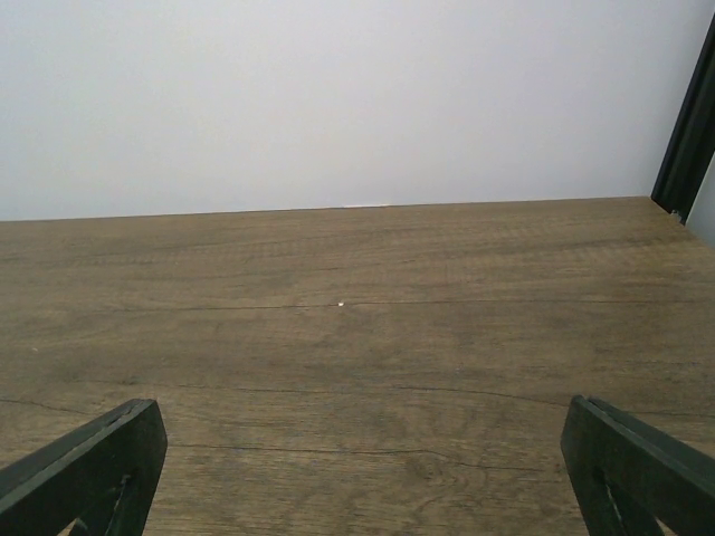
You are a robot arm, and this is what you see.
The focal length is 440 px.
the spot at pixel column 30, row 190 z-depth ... 516 millimeters.
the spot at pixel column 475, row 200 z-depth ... 497 millimeters.
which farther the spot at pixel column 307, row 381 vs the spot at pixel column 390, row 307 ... The spot at pixel column 390, row 307.
